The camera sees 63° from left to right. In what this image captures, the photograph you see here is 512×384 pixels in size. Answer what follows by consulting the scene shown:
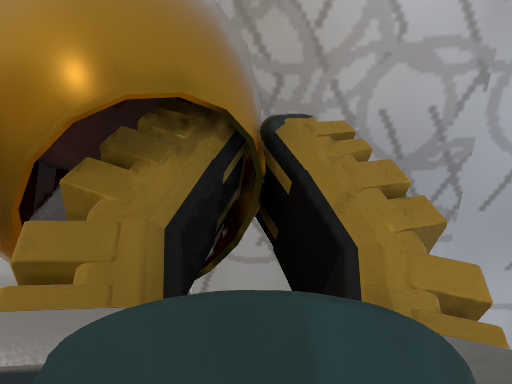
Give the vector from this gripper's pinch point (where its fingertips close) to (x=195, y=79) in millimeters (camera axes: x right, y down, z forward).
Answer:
(-11, -19, -30)

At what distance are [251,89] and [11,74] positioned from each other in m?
0.06

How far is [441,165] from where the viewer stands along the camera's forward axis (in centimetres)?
26.3

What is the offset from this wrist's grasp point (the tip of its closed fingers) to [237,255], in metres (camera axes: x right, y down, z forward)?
(-0.012, 0.053, 0.196)

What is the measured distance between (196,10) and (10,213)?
65 mm

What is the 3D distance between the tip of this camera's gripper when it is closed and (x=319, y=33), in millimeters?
135

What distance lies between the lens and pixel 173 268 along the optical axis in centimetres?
7.1

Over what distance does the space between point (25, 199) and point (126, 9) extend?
8.2 cm

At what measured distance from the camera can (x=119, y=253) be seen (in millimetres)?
69

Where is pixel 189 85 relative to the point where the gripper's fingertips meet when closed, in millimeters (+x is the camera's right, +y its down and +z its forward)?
(-12, -17, -33)

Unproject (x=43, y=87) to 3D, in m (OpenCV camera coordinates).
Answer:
(-0.040, -0.020, 0.078)

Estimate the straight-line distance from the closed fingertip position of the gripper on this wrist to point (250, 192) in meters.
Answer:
0.005

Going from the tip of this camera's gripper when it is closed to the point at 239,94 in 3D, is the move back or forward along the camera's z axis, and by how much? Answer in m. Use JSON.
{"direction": "back", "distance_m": 0.017}

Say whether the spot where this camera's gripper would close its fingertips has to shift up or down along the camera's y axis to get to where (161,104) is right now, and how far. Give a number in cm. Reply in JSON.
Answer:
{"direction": "up", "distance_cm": 1.7}

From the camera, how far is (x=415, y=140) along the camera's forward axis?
10.00 inches

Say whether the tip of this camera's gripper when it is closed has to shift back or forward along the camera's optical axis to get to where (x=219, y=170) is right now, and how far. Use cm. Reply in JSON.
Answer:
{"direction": "back", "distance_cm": 2.4}

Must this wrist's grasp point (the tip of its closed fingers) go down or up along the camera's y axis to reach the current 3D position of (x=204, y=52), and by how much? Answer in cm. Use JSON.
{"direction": "up", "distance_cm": 2.7}

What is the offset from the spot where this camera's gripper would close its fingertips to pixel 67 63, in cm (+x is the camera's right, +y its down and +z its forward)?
(-3.5, -2.0, -3.8)

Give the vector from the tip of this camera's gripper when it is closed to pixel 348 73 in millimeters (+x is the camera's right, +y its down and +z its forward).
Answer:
(54, -61, 114)

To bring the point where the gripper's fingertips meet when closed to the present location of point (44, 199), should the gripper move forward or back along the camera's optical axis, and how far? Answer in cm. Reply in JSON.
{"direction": "forward", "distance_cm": 2.9}
